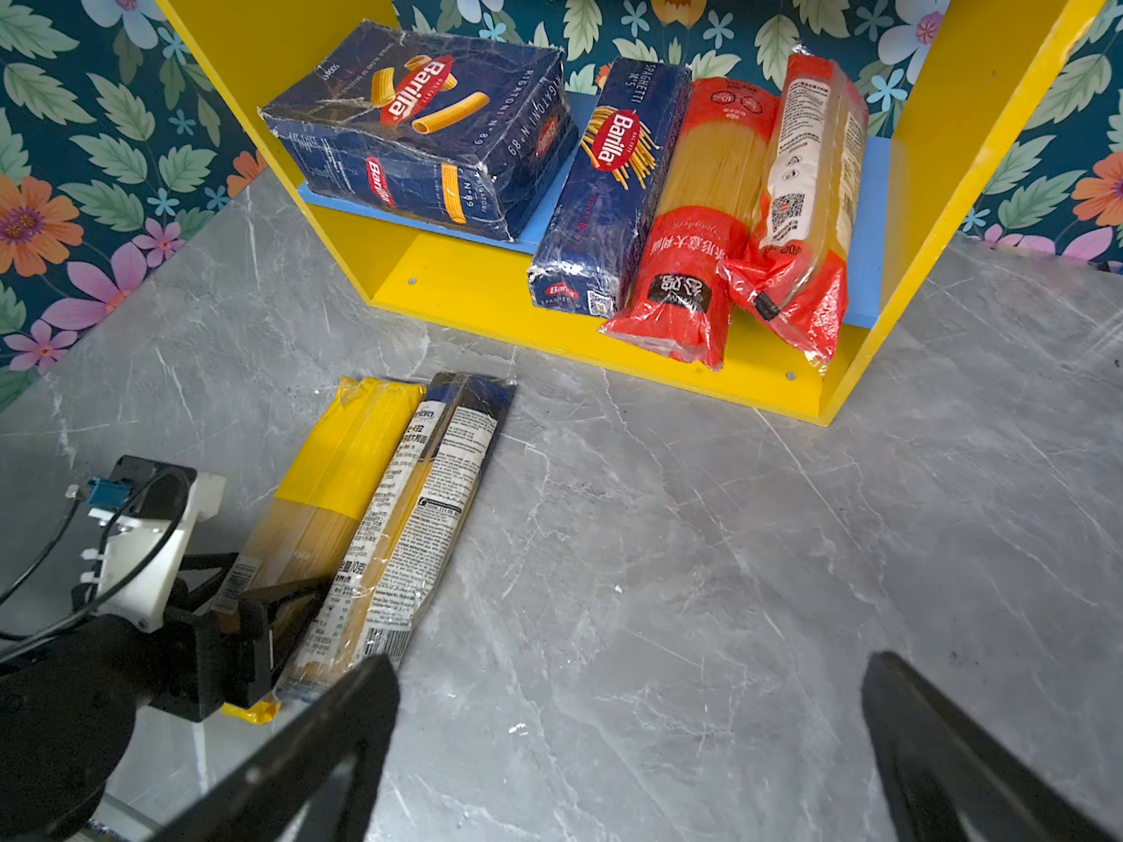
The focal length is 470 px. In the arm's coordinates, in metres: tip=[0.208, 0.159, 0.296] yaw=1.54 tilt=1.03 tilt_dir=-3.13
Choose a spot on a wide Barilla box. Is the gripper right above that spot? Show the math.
Wide Barilla box: pixel (425, 127)
Where the gripper would land: (649, 708)
Gap right in the image ≈ -0.149 m
Gap up in the image ≈ 0.337 m
Image right, in the arm's axes = (cos(yaw), sin(yaw)) = (cos(1.54), sin(1.54)) = (0.031, 1.000)
Image up, in the arm's axes = (-sin(yaw), cos(yaw)) = (-1.000, 0.031)
Move = gap right · image right + gap up · image up = -0.149 · (0.031, 1.000) + 0.337 · (-1.000, 0.031) = (-0.342, -0.139) m
New position = tip + move = (0.208, 0.159) + (-0.342, -0.139) = (-0.134, 0.020) m
Length of the move = √((-0.342)² + (-0.139)²) = 0.369 m
Lined up (within 0.02 m)? 0.369 ≥ 0.02, so no
